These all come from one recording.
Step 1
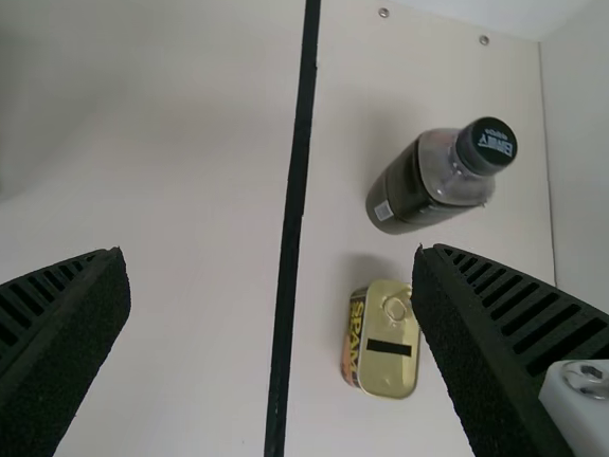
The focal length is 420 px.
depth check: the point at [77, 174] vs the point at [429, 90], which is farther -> The point at [429, 90].
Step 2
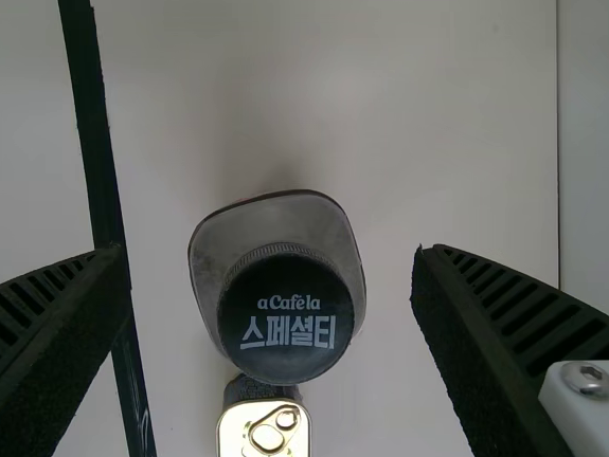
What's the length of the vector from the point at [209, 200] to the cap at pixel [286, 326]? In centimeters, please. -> 17.1 cm.
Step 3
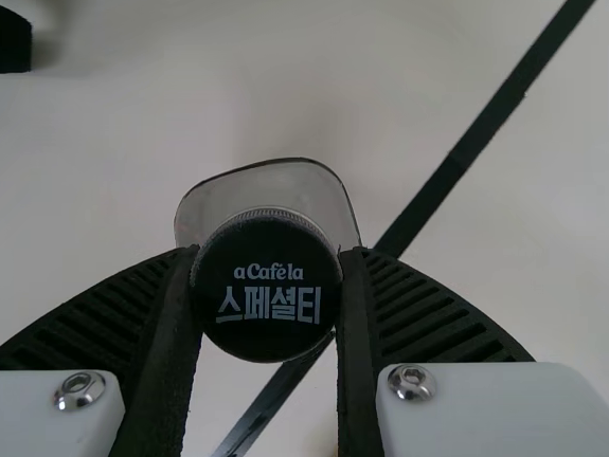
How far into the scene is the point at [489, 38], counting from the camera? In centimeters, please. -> 30.8 cm.
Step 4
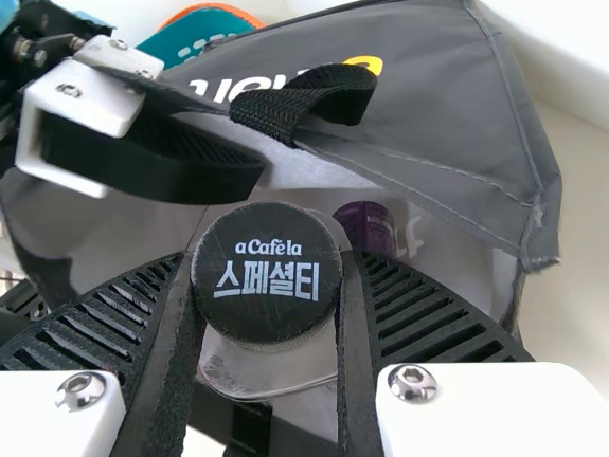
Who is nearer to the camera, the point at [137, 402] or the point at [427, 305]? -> The point at [137, 402].
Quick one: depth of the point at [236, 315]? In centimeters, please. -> 10.1 cm.
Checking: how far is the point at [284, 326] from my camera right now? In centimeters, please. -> 10.0 cm.
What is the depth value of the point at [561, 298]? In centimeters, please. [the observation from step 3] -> 31.1 cm.
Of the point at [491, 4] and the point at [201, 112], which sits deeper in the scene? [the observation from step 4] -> The point at [491, 4].
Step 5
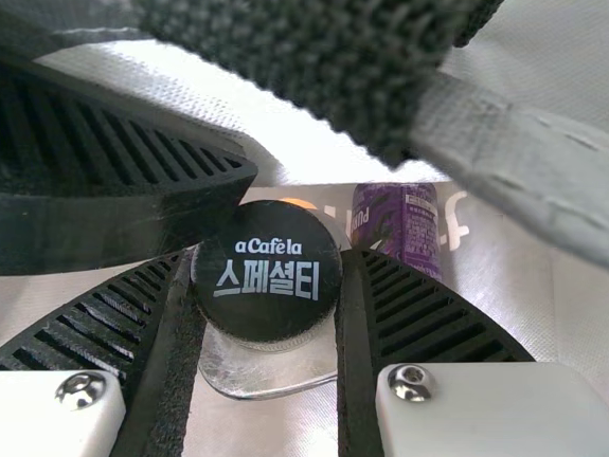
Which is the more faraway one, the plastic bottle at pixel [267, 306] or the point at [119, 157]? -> The plastic bottle at pixel [267, 306].
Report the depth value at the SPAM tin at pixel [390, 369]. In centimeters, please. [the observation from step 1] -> 35.6 cm.
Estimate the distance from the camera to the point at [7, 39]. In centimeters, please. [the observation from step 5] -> 7.9 cm.
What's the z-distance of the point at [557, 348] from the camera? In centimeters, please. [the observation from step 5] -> 24.1 cm.
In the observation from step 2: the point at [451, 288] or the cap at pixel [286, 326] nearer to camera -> The point at [451, 288].
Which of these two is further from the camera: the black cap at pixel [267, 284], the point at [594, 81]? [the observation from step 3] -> The point at [594, 81].
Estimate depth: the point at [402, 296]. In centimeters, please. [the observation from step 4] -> 9.5 cm.
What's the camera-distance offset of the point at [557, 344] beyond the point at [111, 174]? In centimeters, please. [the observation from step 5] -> 16.7 cm.
